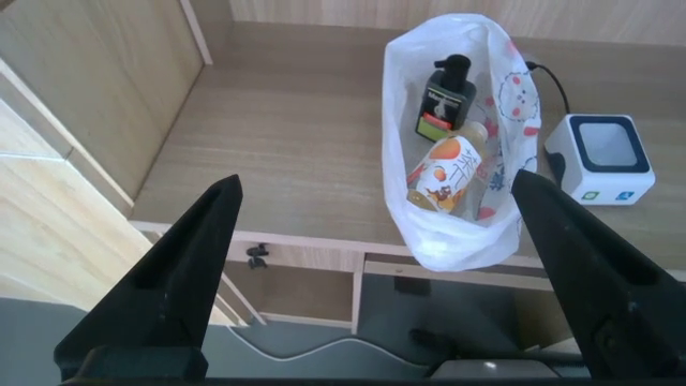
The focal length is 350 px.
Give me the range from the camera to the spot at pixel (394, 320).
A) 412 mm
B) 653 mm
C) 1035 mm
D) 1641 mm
C)
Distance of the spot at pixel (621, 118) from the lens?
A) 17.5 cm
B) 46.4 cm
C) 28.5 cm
B)
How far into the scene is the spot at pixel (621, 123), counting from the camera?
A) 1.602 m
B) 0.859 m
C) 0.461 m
C)
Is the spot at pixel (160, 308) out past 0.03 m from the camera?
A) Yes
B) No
A)
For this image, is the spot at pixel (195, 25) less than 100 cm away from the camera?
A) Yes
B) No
A)
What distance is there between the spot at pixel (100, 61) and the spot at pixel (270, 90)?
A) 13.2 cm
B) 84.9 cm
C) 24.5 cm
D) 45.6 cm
C)
